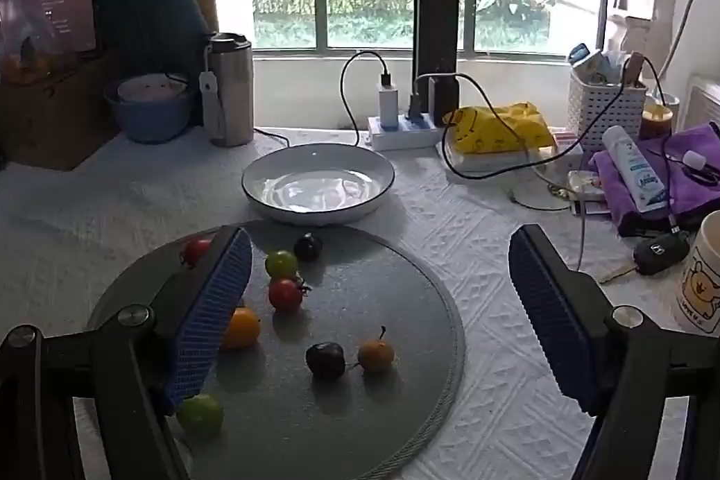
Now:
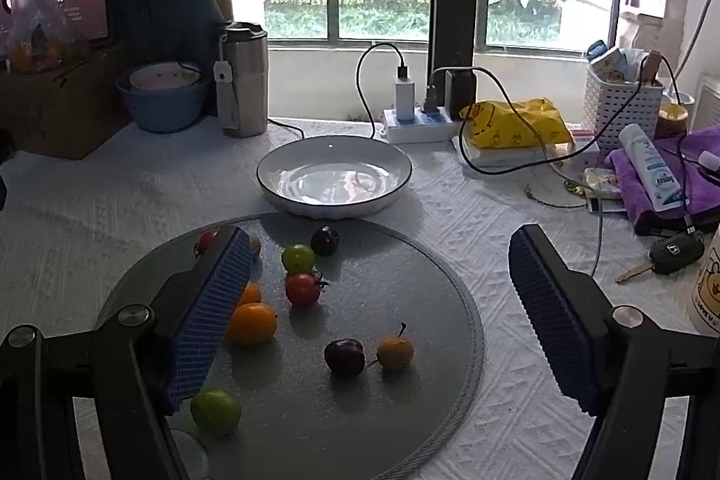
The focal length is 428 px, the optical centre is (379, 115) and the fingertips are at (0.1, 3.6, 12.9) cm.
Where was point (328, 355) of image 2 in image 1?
[310, 358]
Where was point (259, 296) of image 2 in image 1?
[243, 301]
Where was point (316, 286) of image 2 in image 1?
[299, 291]
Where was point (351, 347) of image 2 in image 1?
[332, 351]
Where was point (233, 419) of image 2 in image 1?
[217, 421]
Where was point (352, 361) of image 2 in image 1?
[333, 364]
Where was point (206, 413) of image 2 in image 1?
[191, 416]
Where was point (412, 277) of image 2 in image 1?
[394, 282]
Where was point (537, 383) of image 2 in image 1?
[519, 384]
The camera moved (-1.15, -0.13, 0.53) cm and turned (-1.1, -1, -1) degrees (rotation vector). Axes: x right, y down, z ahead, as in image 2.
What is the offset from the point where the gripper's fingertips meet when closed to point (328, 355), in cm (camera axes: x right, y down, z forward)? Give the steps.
Same point in image 1: (310, 358)
Lens distortion: too large to triangulate
Depth ≈ 25.4 cm
Right of the camera ≈ -3.4 cm
Down from the camera ≈ 16.2 cm
From the fingertips = (right, down, depth) - fingertips = (-3.4, 16.2, 25.4) - (0.1, 3.6, 12.9) = (-3.5, 12.6, 12.5) cm
If I closed now, would that point be between the fingertips? no
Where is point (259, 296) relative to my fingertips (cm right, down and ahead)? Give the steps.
Same point in image 1: (243, 301)
Lens distortion: too large to triangulate
Depth ≈ 30.7 cm
Right of the camera ≈ -9.5 cm
Down from the camera ≈ 14.3 cm
From the fingertips = (right, down, depth) - fingertips = (-9.5, 14.3, 30.7) - (0.1, 3.6, 12.9) = (-9.6, 10.7, 17.8) cm
If I closed now, would that point be between the fingertips? no
